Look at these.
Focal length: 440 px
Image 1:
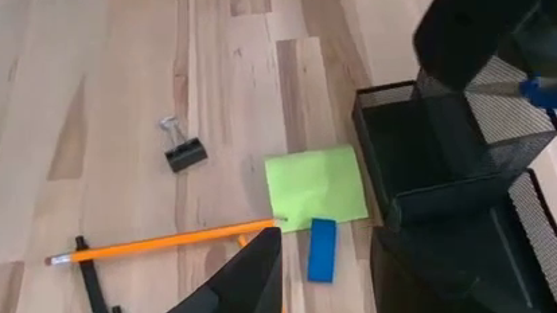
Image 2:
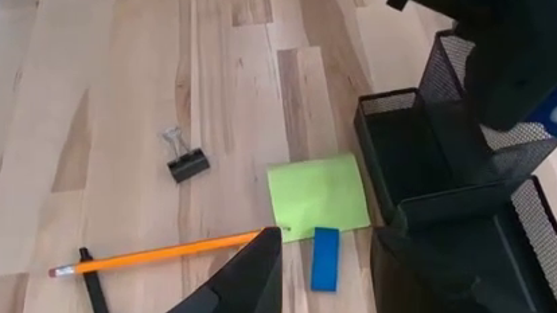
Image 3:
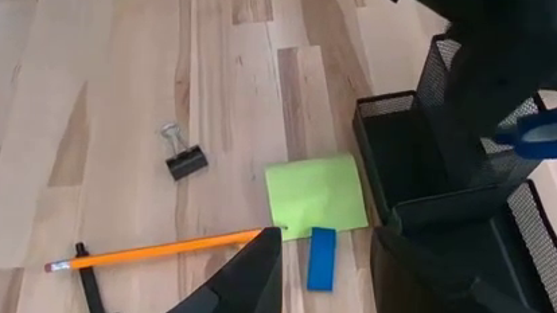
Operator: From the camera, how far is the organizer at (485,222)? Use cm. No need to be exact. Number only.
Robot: 34
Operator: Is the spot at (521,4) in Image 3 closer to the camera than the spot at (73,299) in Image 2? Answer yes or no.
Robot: Yes
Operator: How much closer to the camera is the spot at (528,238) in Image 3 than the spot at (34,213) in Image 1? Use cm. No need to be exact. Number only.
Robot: 5
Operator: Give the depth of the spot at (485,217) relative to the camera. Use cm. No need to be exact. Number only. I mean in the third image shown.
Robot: 34
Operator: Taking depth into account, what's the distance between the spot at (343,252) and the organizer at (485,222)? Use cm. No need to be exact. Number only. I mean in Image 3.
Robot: 12
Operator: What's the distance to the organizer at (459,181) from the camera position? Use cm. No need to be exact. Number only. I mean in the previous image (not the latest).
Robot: 32
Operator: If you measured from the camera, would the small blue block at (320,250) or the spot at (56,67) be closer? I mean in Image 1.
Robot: small blue block at (320,250)
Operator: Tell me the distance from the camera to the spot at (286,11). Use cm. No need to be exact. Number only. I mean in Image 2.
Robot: 48
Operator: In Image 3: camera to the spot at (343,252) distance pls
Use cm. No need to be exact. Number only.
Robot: 34
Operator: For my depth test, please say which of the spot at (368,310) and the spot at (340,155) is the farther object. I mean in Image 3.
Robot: spot at (340,155)
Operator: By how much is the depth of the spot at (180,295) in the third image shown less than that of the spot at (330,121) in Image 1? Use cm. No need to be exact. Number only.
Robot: 6
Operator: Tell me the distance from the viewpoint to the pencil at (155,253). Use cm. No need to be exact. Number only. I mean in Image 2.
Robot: 34
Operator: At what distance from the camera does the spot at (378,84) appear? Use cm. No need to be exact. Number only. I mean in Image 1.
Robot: 41
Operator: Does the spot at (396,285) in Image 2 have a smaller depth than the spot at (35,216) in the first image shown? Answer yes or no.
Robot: Yes
